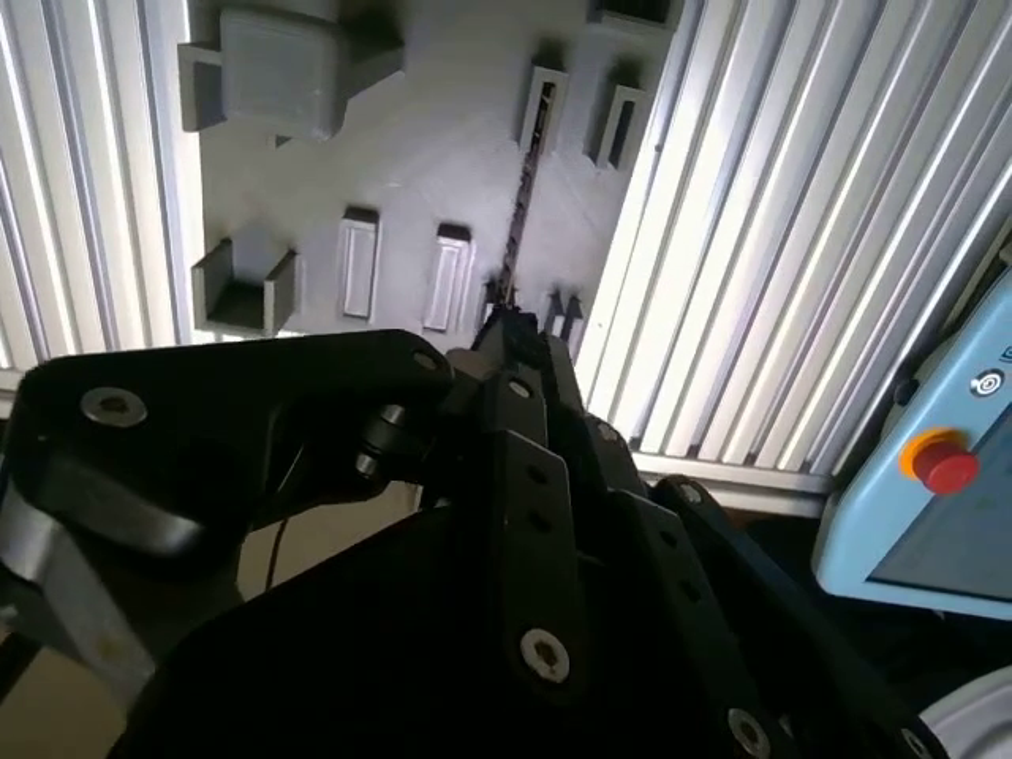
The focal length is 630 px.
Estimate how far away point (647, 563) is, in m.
0.085
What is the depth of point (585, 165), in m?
0.301
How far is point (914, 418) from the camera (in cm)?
34.5
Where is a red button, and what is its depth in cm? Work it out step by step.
Pixel: (946, 467)
Endpoints: (928, 445), (963, 486)
Size in pixels = √((963 − 928)² + (486 − 445)²) = 54 px
Real size ≈ 2.8 cm
Depth = focal length × real size ÷ size in pixels = 630 × 2.8 ÷ 54 = 32.7 cm
